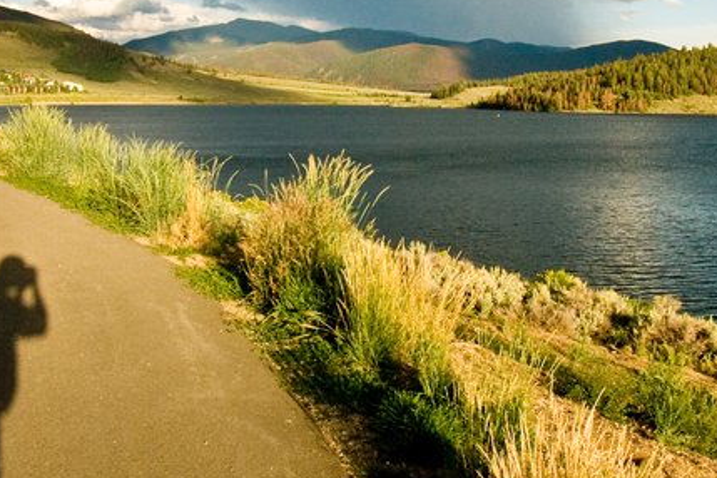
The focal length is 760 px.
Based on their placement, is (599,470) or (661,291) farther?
(661,291)

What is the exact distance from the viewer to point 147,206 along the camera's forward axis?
529 inches

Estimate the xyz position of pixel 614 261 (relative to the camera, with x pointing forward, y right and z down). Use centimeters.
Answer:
(2301, 729, 69)

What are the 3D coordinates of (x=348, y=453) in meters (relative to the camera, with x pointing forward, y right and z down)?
(5.74, -0.10, 1.63)

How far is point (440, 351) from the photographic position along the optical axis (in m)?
7.21

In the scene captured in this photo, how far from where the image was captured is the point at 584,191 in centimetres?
3803

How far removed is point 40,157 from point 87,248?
24.9ft

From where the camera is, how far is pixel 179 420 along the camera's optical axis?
5.98 m

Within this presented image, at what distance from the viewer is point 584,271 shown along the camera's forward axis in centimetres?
2168

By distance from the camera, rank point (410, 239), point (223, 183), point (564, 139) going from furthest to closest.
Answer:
point (564, 139) > point (223, 183) > point (410, 239)

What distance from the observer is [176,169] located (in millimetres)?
14498

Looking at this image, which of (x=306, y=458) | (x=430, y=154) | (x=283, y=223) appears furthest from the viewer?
(x=430, y=154)

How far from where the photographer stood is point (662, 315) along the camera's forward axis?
554 inches

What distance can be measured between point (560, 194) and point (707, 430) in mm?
30291

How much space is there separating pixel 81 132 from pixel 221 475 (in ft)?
50.6

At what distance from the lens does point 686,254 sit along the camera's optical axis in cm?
2405

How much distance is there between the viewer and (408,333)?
7.61 meters

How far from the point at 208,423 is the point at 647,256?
2029 centimetres

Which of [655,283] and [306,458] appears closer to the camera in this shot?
[306,458]

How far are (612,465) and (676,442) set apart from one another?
307 cm

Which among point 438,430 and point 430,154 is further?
point 430,154

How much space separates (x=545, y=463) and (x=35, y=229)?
9.96 m

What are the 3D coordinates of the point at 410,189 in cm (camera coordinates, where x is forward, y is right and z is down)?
(3754, 236, -236)
